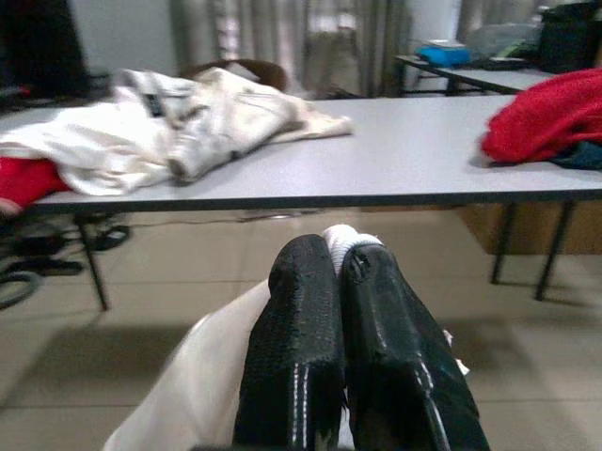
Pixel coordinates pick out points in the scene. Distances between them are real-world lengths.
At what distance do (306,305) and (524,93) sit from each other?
2.248 ft

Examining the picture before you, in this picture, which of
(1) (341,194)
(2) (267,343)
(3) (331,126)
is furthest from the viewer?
(3) (331,126)

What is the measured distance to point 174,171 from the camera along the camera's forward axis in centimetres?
53.0

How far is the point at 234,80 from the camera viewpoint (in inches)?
25.48

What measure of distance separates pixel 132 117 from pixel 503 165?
572 millimetres

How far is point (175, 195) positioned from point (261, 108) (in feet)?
0.745

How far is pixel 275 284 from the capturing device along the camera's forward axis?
74mm

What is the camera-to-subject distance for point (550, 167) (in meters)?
0.557

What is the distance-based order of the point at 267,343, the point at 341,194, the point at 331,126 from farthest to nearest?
the point at 331,126 → the point at 341,194 → the point at 267,343

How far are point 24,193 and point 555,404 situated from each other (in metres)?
1.184

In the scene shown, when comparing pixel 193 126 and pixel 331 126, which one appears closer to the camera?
pixel 193 126

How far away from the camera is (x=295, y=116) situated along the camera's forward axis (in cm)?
70.8

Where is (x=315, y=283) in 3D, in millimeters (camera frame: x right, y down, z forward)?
(2, 10, 69)

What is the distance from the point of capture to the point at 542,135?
55.3 cm

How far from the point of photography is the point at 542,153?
566 millimetres

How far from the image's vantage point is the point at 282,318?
6.2 centimetres

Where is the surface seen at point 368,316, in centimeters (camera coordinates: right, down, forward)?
(1.1, 1.5, 6.4)

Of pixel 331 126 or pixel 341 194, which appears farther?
pixel 331 126

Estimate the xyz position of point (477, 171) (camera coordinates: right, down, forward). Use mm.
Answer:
(249, -79, 547)

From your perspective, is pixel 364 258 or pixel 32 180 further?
pixel 32 180

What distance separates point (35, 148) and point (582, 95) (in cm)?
76.4

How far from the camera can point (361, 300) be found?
0.223ft

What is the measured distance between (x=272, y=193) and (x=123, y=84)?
37.1 cm
